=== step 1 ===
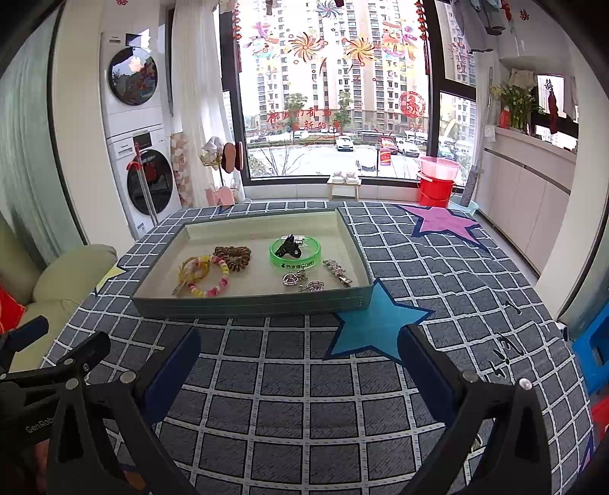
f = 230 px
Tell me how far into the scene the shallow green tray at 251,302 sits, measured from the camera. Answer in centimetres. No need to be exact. 24 cm
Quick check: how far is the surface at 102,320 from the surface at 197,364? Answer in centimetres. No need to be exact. 19 cm
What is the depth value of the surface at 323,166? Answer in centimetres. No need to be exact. 200 cm
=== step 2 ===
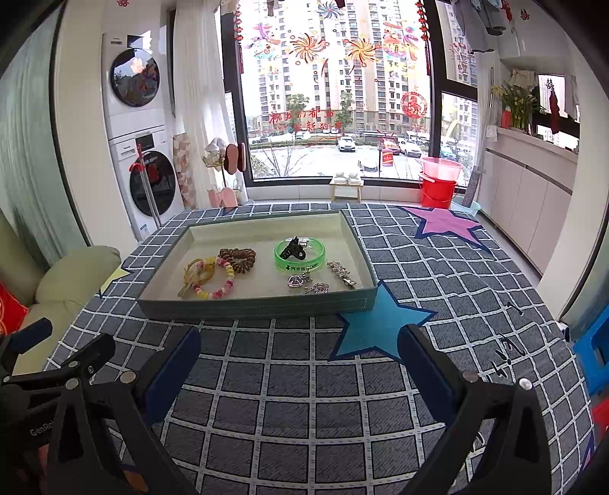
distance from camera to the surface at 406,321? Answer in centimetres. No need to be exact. 24 cm
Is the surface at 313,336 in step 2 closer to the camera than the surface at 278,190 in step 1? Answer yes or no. yes
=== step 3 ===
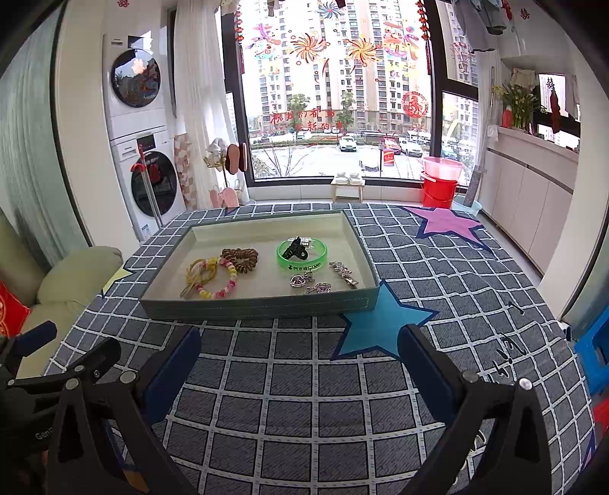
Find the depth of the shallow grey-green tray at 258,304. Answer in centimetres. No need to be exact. 24 cm
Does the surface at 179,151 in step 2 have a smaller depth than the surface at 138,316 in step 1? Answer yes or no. no
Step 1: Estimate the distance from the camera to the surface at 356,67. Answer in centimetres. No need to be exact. 142 cm
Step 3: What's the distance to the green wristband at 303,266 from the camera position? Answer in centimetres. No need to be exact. 31 cm
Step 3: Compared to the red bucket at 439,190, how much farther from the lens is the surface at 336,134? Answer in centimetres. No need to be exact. 25 cm
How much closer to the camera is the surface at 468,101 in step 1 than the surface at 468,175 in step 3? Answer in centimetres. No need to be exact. 39 cm
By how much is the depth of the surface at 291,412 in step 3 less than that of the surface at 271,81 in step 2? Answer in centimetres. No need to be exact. 142 cm
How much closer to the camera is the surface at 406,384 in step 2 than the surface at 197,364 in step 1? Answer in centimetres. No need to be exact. 3 cm
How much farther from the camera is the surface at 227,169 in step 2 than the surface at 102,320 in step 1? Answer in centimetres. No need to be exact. 143 cm
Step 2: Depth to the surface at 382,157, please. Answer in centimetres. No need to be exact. 186 cm
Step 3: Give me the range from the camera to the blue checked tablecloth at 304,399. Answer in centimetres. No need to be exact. 18 cm
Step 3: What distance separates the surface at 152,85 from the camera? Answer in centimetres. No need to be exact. 110 cm
